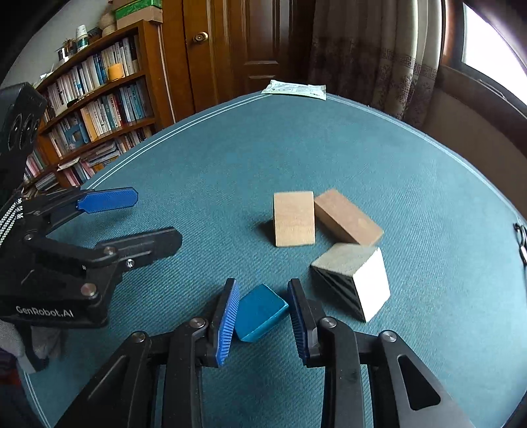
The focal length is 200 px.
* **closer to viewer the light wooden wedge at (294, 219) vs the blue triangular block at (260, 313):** the blue triangular block
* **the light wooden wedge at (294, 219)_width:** 1.2 inches
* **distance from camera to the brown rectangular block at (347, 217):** 5.8 inches
